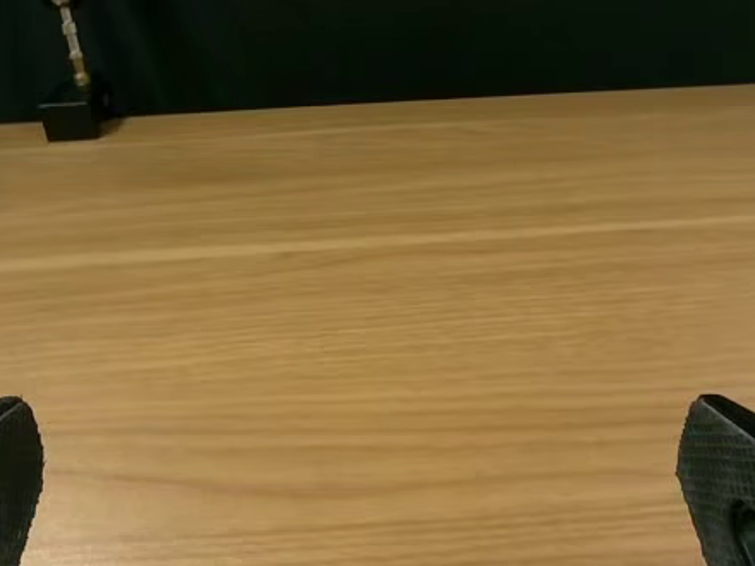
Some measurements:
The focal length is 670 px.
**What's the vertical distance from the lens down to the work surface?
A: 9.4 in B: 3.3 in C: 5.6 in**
A

